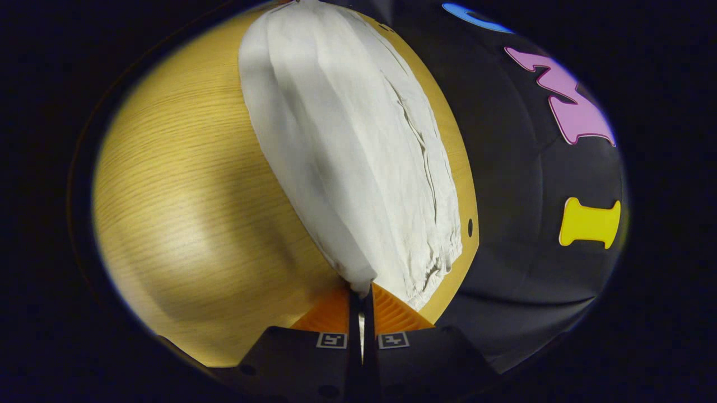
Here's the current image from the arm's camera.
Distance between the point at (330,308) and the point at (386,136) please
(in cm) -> 17.8 centimetres.
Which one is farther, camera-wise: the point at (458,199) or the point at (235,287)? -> The point at (458,199).
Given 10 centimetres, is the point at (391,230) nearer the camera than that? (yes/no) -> No.
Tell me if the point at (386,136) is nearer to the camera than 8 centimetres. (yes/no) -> No.
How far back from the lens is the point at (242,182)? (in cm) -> 8.9 centimetres.
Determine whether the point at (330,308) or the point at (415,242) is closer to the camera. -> The point at (330,308).
